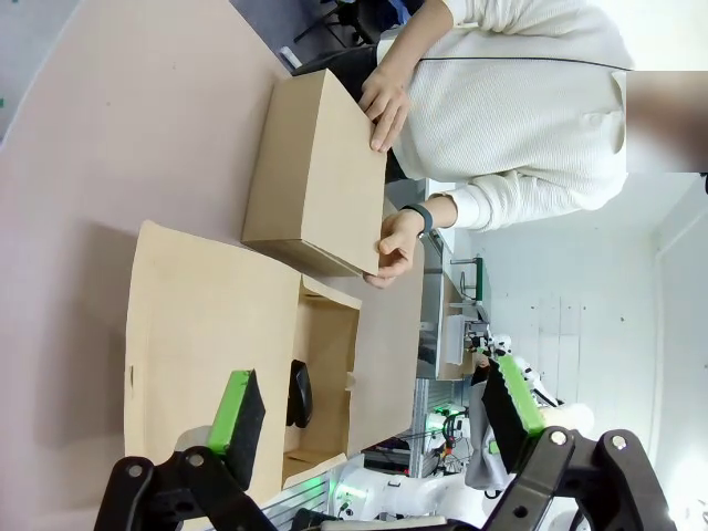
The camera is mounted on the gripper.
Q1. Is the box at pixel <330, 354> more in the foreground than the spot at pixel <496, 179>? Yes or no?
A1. yes

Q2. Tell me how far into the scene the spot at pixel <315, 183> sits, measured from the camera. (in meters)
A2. 0.457 m

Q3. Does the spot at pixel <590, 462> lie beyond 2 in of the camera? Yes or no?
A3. yes

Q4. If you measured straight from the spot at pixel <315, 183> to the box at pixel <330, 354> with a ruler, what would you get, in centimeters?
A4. 27.5 cm

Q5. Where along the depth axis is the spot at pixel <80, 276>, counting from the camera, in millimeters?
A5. 272 mm

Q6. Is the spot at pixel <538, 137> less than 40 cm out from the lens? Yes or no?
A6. no

